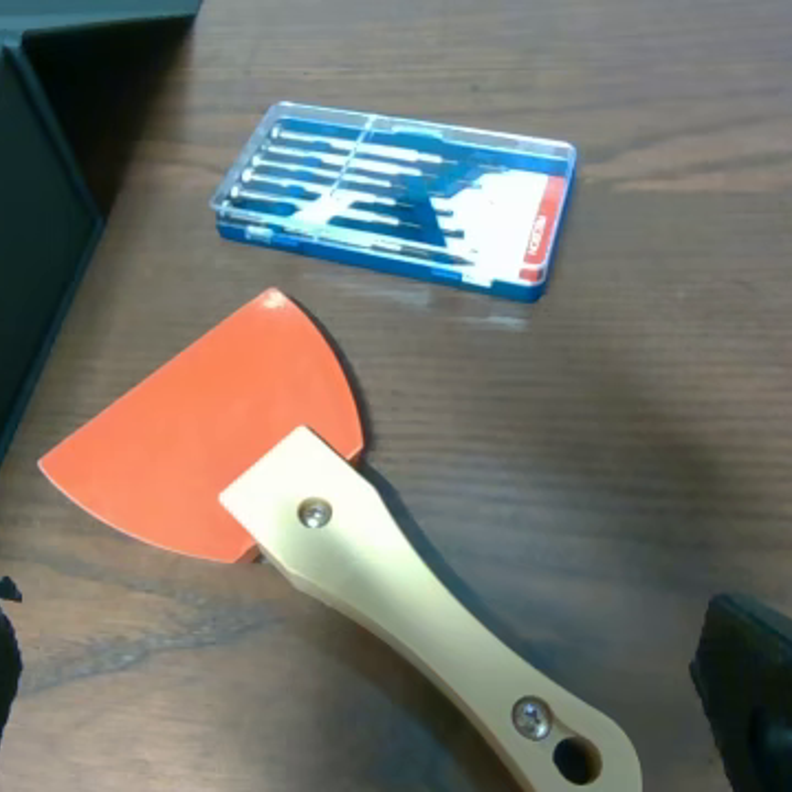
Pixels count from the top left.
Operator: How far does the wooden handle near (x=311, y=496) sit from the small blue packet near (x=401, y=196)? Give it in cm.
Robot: approx. 13.0 cm
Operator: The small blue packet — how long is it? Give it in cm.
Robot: approx. 13.0 cm
